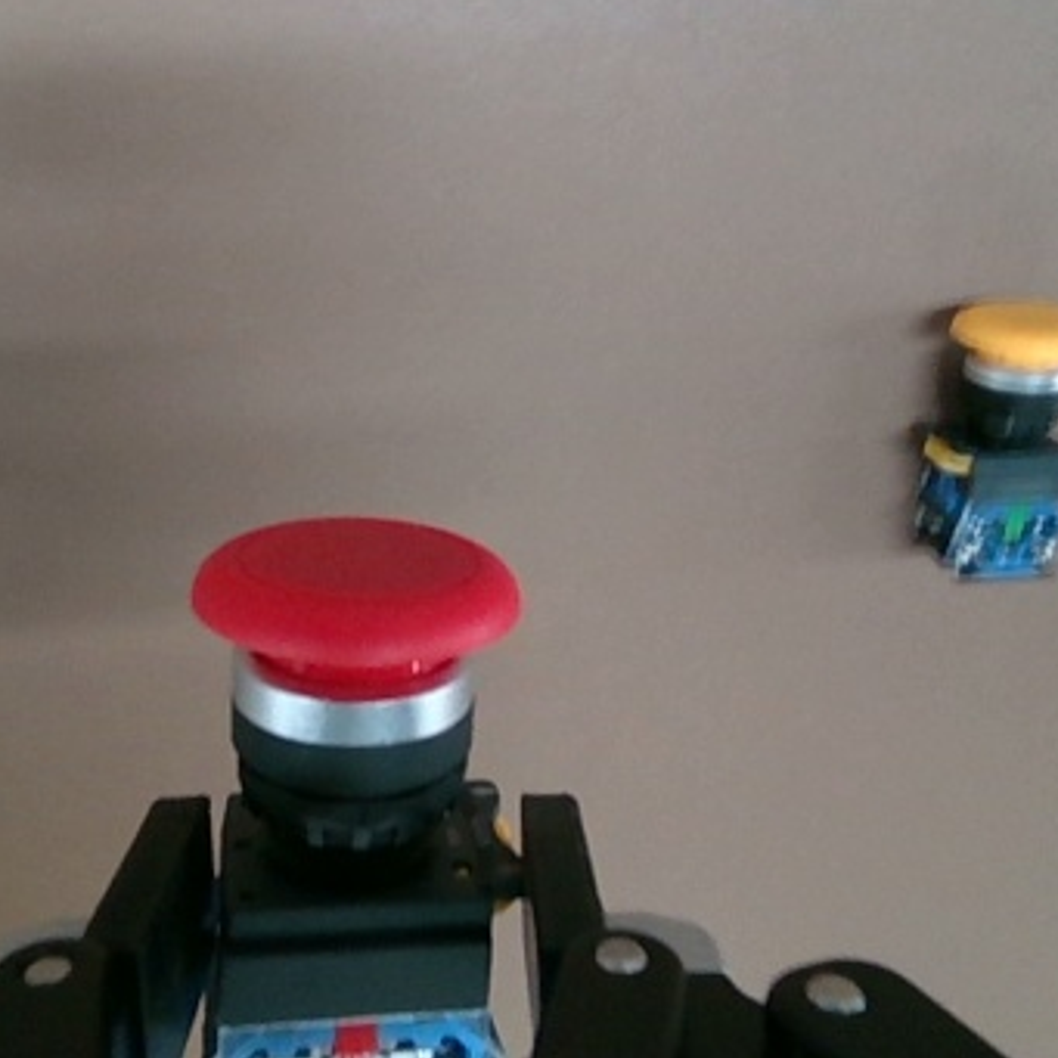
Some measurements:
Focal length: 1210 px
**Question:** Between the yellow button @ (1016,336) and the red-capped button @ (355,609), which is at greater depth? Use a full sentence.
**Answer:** Given the yellow button @ (1016,336) and the red-capped button @ (355,609), the farther one from the lens is the yellow button.

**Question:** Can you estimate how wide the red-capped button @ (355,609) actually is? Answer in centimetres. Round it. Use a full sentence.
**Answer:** The true width of the red-capped button @ (355,609) is 4 centimetres.

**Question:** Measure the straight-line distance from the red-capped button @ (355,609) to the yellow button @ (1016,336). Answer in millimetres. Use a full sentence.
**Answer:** The direct distance between the red-capped button @ (355,609) and the yellow button @ (1016,336) works out to 259 millimetres.

